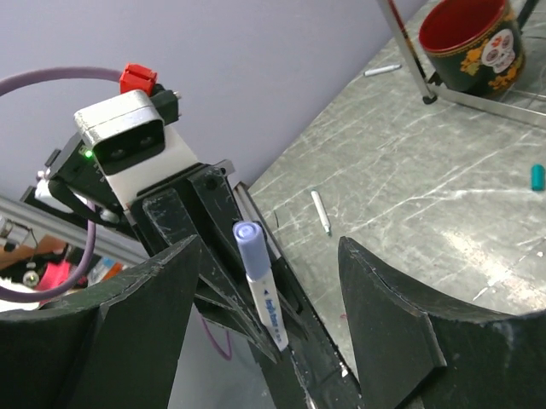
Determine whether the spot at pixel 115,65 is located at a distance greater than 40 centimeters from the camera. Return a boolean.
True
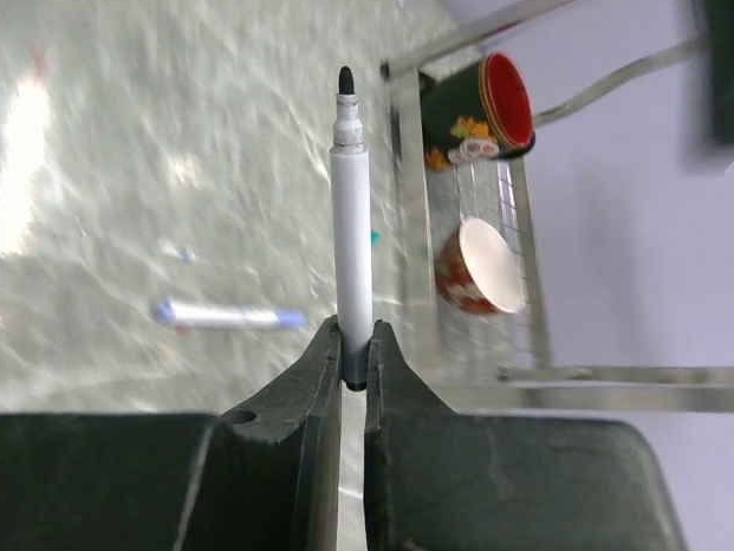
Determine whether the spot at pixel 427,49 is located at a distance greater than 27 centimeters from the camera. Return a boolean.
True
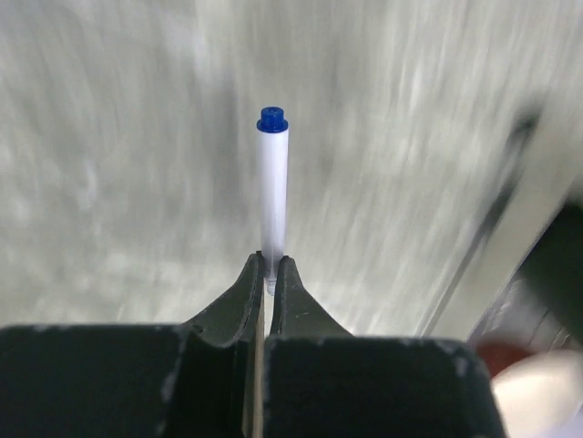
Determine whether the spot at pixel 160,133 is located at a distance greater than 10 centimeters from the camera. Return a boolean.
True
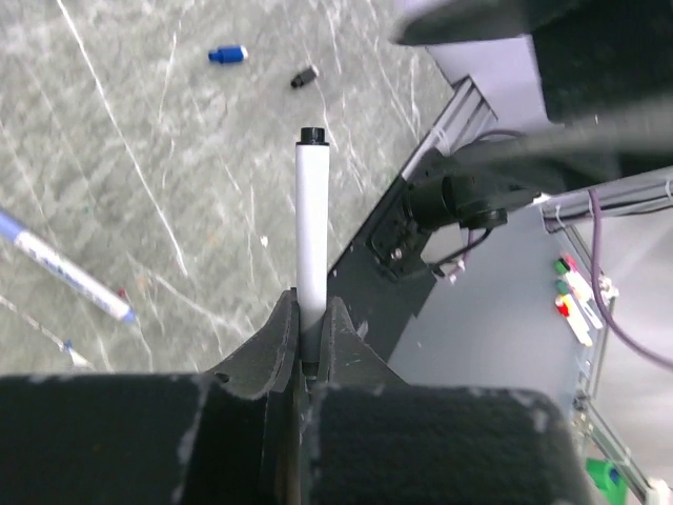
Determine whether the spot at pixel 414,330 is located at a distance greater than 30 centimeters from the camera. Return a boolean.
True
